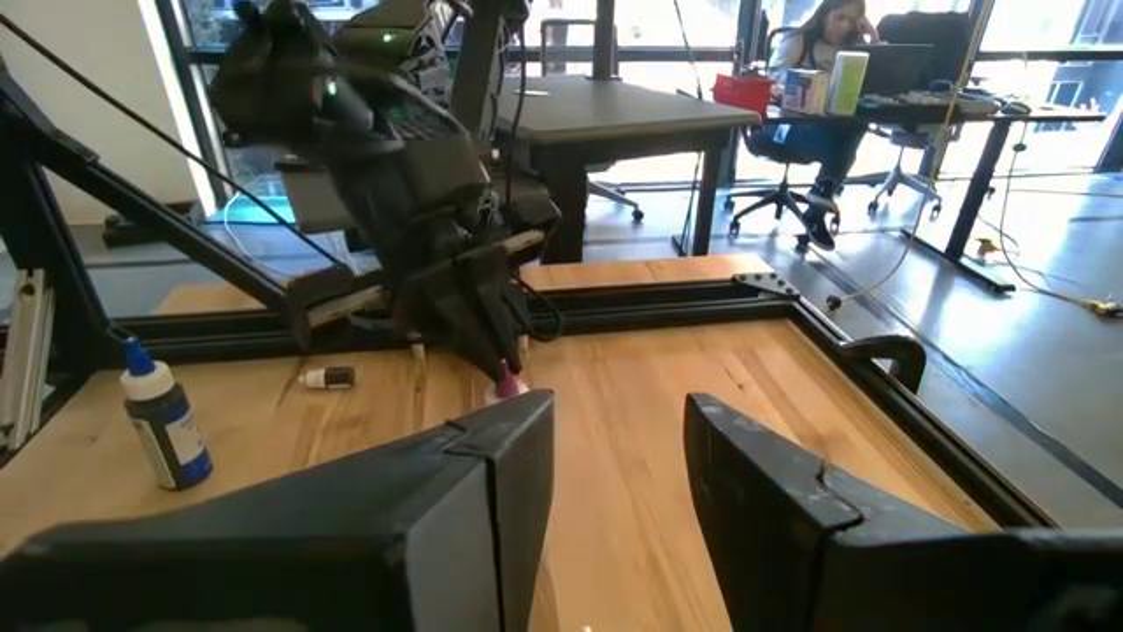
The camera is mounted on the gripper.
The depth of the bottle @ column 158, row 404 is 39 centimetres.
The span of the bottle @ column 158, row 404 along its longest direction is 12 centimetres.
